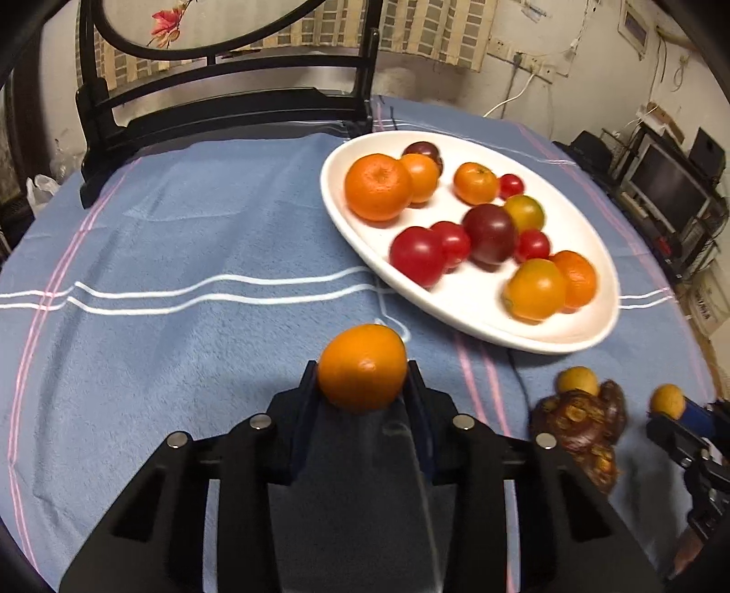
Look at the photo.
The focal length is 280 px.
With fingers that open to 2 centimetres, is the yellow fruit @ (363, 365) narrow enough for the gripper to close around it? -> no
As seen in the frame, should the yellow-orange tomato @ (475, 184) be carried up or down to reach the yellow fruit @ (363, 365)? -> down
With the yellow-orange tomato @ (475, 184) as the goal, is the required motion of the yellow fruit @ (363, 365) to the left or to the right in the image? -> right
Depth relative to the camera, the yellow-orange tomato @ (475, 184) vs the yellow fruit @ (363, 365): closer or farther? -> farther
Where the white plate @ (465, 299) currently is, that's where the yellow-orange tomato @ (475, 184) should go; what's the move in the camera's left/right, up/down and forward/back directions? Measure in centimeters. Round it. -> left: 3 / down: 10 / back: 5
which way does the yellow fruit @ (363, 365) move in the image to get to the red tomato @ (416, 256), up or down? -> up
